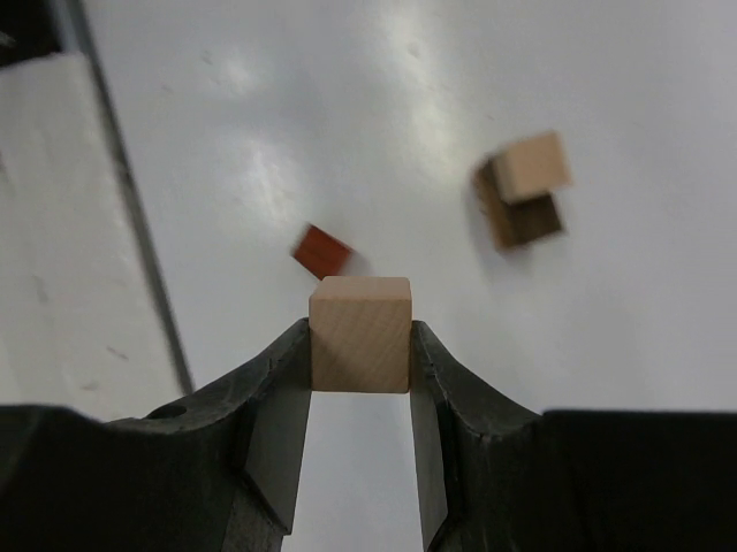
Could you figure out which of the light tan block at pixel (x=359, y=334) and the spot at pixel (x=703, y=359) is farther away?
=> The spot at pixel (x=703, y=359) is the more distant one.
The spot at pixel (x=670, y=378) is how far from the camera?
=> Maybe 13.5 inches.
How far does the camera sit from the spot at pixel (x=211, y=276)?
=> 14.0 inches.
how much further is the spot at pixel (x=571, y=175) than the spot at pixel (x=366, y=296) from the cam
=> My estimate is 8.1 inches.
